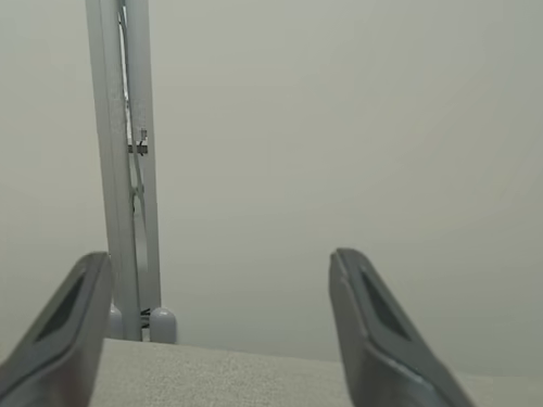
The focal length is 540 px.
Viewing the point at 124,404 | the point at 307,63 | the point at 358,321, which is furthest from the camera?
the point at 307,63

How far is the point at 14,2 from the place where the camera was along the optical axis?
637mm

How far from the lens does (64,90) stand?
668 mm

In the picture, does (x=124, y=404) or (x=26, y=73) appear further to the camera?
(x=26, y=73)

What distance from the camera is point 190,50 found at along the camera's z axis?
0.65 m

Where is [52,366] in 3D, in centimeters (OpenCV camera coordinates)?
(-3.1, 2.3, 7.5)

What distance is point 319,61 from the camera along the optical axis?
0.64 meters

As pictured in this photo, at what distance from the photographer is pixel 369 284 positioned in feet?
0.31

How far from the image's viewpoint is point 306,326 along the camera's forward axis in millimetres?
745

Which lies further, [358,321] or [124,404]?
[124,404]

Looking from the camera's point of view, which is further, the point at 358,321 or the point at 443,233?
the point at 443,233

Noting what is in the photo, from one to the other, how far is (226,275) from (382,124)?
28.5cm

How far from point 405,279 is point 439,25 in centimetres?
30.9

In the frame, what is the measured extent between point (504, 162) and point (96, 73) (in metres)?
0.50

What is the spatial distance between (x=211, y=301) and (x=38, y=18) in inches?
17.30

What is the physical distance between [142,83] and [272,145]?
18.4cm

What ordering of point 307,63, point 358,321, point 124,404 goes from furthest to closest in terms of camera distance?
point 307,63 → point 124,404 → point 358,321

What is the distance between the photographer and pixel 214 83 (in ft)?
2.16

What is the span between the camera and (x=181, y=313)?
76.6 cm

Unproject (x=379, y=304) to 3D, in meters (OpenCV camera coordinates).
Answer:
(0.018, 0.017, 0.093)

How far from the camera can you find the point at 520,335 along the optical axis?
71.0 cm

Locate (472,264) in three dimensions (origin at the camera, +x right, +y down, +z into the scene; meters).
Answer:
(0.243, 0.073, 0.689)

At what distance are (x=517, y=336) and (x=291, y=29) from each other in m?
0.47
